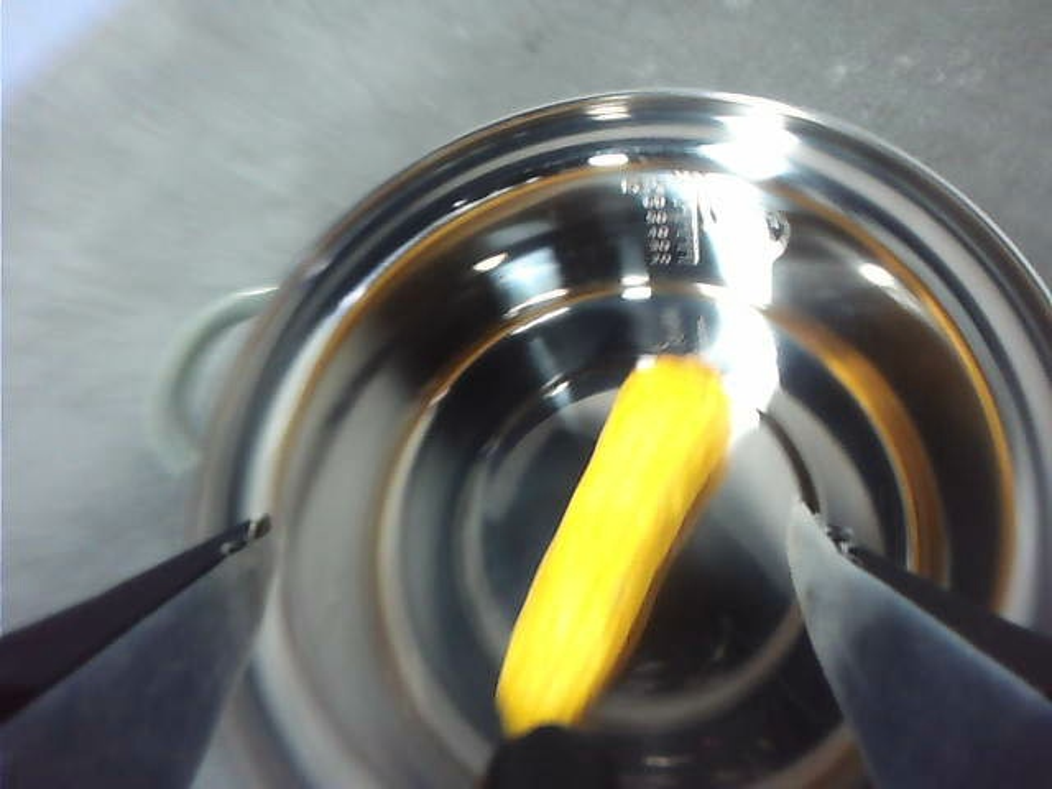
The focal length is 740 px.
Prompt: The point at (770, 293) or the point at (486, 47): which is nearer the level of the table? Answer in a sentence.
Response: The one that's lower is the point at (486, 47).

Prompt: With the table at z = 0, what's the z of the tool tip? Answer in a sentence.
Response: To bring its tips level with the table, the hand must descend 18.2cm.

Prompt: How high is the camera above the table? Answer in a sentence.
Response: The camera is 31.2cm above the table.

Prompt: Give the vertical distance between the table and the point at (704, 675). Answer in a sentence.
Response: The point at (704, 675) is 4.1cm above the table.

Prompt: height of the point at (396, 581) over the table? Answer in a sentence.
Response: The point at (396, 581) is 6.1cm above the table.

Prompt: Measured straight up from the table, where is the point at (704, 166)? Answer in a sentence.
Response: The point at (704, 166) is 12.3cm above the table.

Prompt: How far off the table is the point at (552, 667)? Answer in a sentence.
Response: Relative to the table, the height of the point at (552, 667) is 8.5cm.

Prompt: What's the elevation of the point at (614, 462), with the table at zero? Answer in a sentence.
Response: The point at (614, 462) is 8.9cm above the table.

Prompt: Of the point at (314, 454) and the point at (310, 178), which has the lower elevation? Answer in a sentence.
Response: Of the point at (314, 454) and the point at (310, 178), the point at (310, 178) is lower.

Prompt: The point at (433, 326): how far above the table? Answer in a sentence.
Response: Relative to the table, the height of the point at (433, 326) is 9.6cm.

